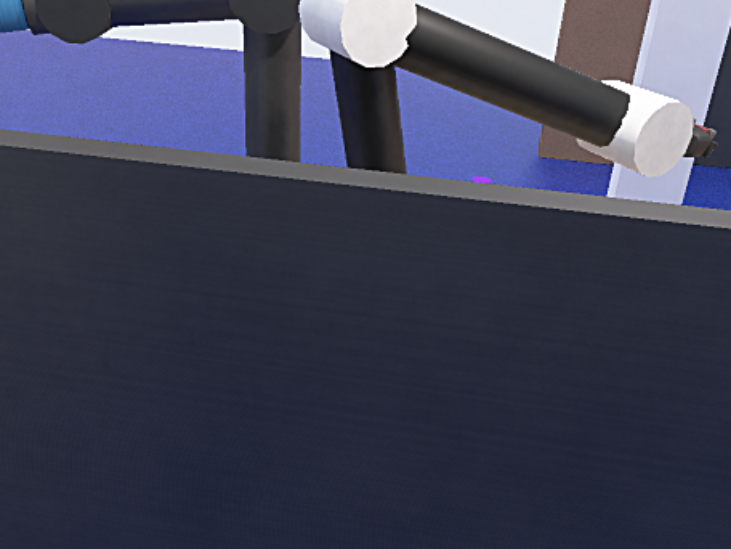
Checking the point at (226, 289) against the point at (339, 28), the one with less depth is the point at (226, 289).
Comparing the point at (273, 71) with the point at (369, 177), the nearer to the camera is the point at (369, 177).
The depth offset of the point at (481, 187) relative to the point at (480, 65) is -18.2 in.
